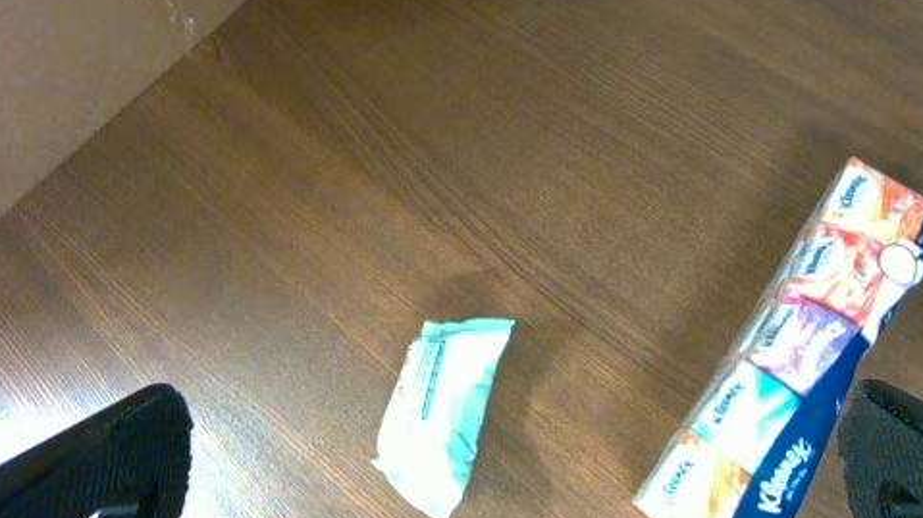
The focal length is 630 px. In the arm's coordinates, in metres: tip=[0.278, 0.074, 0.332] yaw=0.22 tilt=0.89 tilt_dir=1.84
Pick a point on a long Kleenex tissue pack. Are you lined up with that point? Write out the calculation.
Long Kleenex tissue pack: at (723, 492)
Going straight down, the gripper lands at: (569, 468)
Gap right in the image: about 0.086 m
Gap up in the image: about -0.013 m
Image right, in the arm's axes = (cos(yaw), sin(yaw)) = (cos(0.22), sin(0.22)) = (0.976, 0.218)
Image up, in the arm's axes = (-sin(yaw), cos(yaw)) = (-0.218, 0.976)
Move = gap right * image right + gap up * image up = 0.086 * (0.976, 0.218) + (-0.013) * (-0.218, 0.976) = (0.087, 0.006) m
New position = tip + move = (0.278, 0.074) + (0.087, 0.006) = (0.365, 0.080) m
Distance to move = sqrt(0.087^2 + 0.006^2) = 0.087 m
Lined up (within 0.02 m)? 0.087 >= 0.02, so no
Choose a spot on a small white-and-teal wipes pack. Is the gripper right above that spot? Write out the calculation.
Small white-and-teal wipes pack: at (436, 407)
Going straight down, the gripper lands at: (569, 468)
Gap right in the image: about -0.082 m
Gap up in the image: about 0.034 m
Image right, in the arm's axes = (cos(yaw), sin(yaw)) = (cos(0.22), sin(0.22)) = (0.976, 0.218)
Image up, in the arm's axes = (-sin(yaw), cos(yaw)) = (-0.218, 0.976)
Move = gap right * image right + gap up * image up = -0.082 * (0.976, 0.218) + 0.034 * (-0.218, 0.976) = (-0.087, 0.015) m
New position = tip + move = (0.278, 0.074) + (-0.087, 0.015) = (0.191, 0.089) m
Distance to move = sqrt((-0.087)^2 + 0.015^2) = 0.088 m
Lined up (within 0.02 m)? 0.088 >= 0.02, so no
